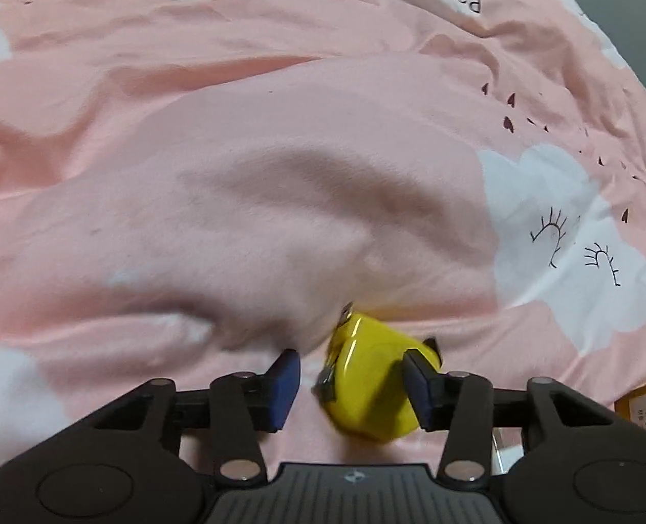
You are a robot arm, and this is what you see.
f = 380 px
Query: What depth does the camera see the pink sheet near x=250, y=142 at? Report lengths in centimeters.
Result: 13.6
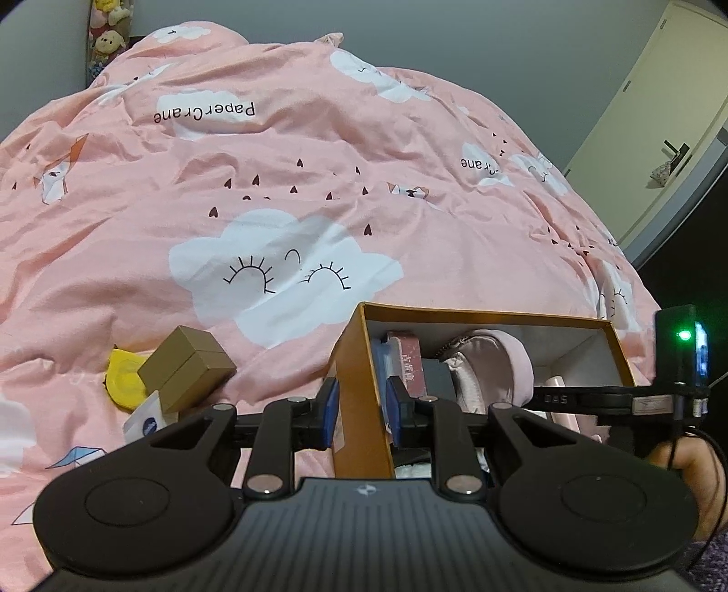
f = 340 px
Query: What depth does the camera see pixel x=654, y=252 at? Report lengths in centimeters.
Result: 149.0
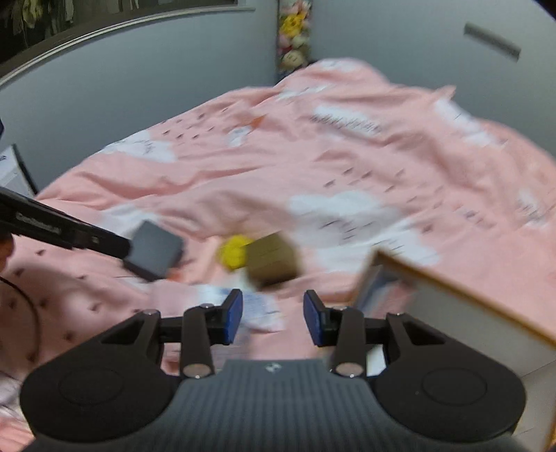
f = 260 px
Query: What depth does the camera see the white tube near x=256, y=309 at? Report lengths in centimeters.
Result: 32.3
